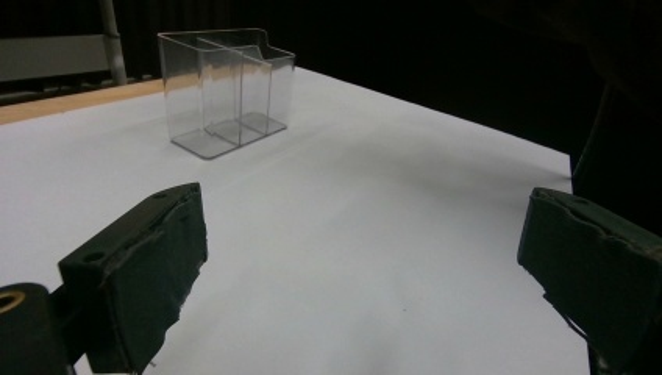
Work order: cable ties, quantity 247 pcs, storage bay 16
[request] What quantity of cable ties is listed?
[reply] 247 pcs
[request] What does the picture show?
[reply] An empty, transparent container with dividers stands on a white surface, with two dark gripper fingers in the foreground.
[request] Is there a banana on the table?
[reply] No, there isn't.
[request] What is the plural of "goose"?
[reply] Geese
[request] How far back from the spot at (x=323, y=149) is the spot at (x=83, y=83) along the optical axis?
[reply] 149.8 cm
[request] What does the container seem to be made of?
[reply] Clear plastic
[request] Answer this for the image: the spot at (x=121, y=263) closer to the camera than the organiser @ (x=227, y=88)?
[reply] yes
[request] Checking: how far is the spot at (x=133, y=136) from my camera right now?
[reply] 34.0 cm
